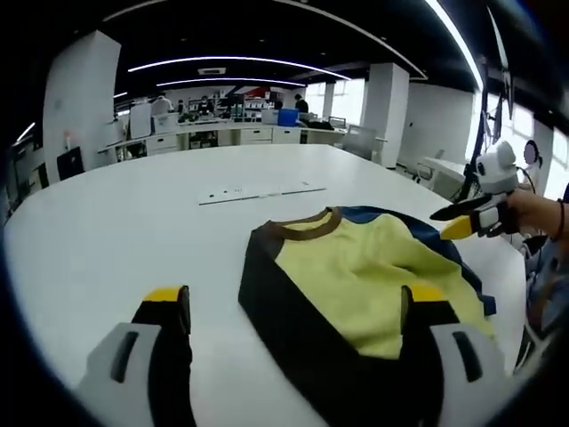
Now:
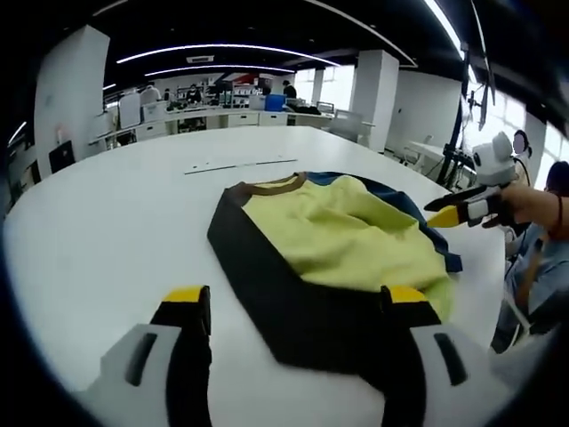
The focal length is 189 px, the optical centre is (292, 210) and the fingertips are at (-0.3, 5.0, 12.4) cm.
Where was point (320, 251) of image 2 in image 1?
[374, 320]
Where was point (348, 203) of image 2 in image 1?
[393, 250]
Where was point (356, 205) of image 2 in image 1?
[400, 252]
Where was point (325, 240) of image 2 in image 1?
[374, 301]
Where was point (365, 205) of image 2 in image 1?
[410, 251]
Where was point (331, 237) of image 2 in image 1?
[379, 297]
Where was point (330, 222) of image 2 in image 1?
[376, 276]
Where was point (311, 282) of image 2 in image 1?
[366, 355]
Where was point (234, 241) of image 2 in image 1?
[272, 306]
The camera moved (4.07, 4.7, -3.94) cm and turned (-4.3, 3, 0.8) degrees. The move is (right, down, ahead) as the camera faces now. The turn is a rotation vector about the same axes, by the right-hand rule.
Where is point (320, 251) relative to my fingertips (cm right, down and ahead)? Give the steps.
In image 1: (374, 320)
Lens distortion: too large to triangulate
Depth by eye ≈ 19.1 cm
Right of the camera ≈ 2.9 cm
Down from the camera ≈ 4.3 cm
Offset = (right, down, depth) - fingertips = (2.9, 4.3, 19.1) - (-0.3, 5.0, 12.4) = (3.2, -0.7, 6.7) cm
Would the fingertips close on that exact spot? no
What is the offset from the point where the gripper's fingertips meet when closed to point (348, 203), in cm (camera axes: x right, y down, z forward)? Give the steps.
In image 1: (393, 250)
Lens distortion: too large to triangulate
Depth by eye ≈ 28.2 cm
Right of the camera ≈ 8.7 cm
Down from the camera ≈ -1.0 cm
Offset = (right, down, depth) - fingertips = (8.7, -1.0, 28.2) - (-0.3, 5.0, 12.4) = (9.0, -6.0, 15.8) cm
Would the fingertips close on that exact spot? no
